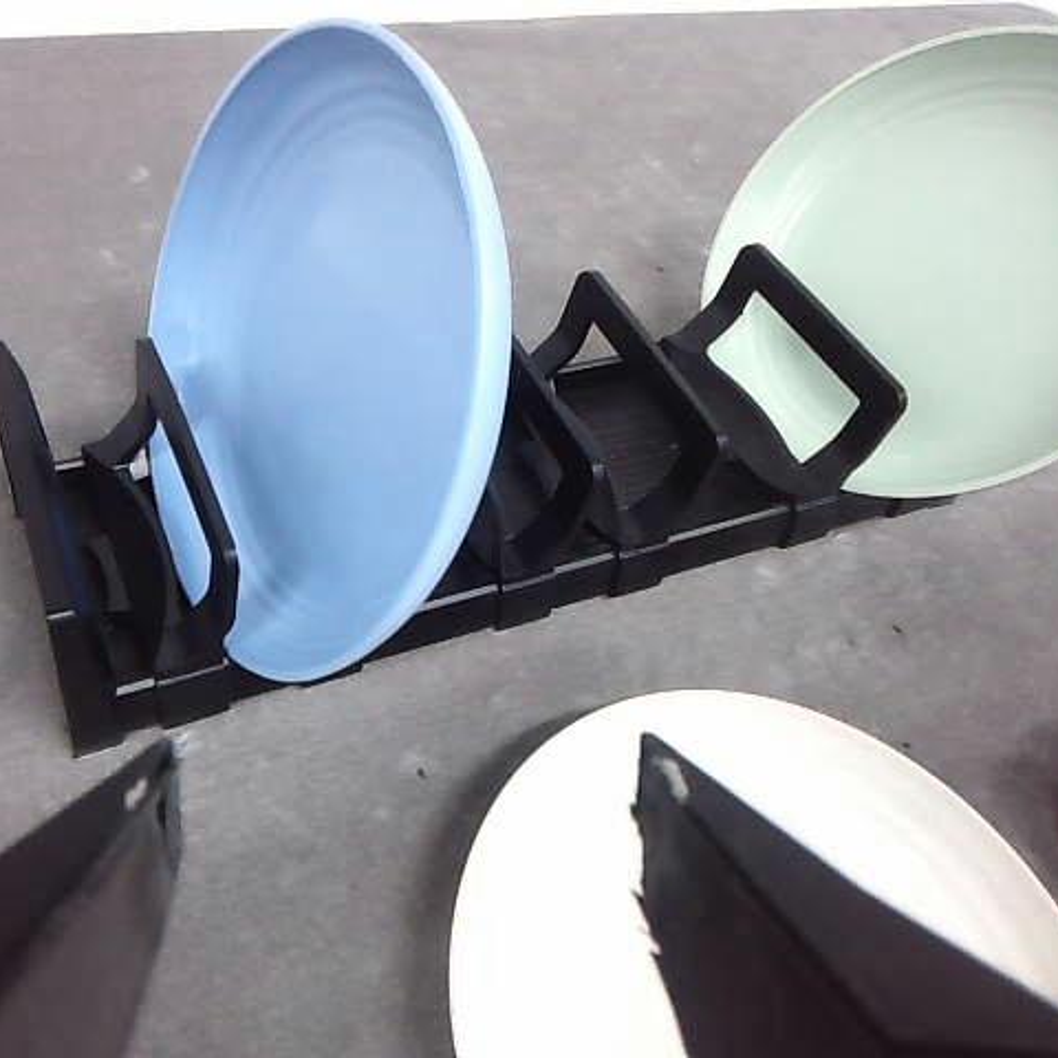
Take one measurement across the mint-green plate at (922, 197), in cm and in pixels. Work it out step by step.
True size: about 19.4 cm
Edges: (894, 58), (894, 497)
Apparent size = 497 - 58 = 439 px
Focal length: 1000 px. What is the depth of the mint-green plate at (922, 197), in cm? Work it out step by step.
Distance from the camera = focal length * true size / apparent size = 1000 * 19.4 / 439 = 44.2 cm
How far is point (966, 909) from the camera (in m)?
0.337
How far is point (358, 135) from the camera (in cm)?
31.8
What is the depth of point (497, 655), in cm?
38.5
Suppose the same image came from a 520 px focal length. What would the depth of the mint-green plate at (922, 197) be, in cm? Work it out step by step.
Distance from the camera = focal length * true size / apparent size = 520 * 19.4 / 439 = 23.0 cm
